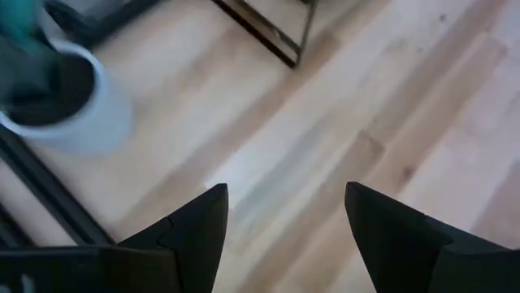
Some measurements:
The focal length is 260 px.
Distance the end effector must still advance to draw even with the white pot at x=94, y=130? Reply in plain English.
The approach depth from the fingertips to the white pot is about 0.151 m.
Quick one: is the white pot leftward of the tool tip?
yes
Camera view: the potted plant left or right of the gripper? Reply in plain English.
To center on the potted plant, the arm must translate left.
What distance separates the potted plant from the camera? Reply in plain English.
The potted plant is at a depth of 0.242 m.
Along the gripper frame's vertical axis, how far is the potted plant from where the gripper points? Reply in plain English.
The up/down move of the end effector in its own frame that lines it up with the potted plant is 0.008 m up.
